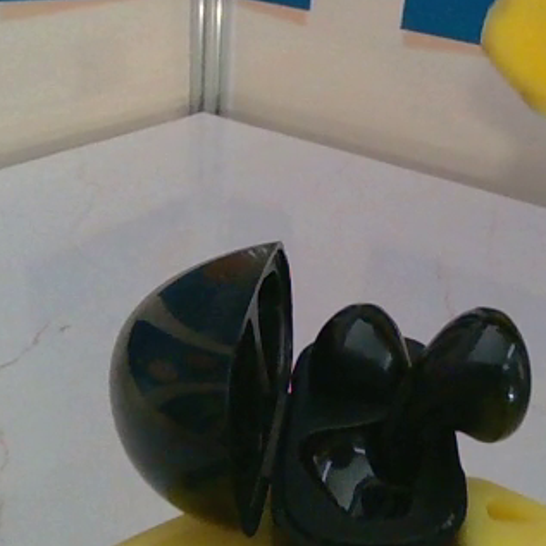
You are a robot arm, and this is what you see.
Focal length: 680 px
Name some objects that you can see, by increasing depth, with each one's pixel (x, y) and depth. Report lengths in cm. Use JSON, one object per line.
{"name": "black earbud", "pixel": [472, 379], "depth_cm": 7.1}
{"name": "black earbud", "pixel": [360, 353], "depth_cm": 8.0}

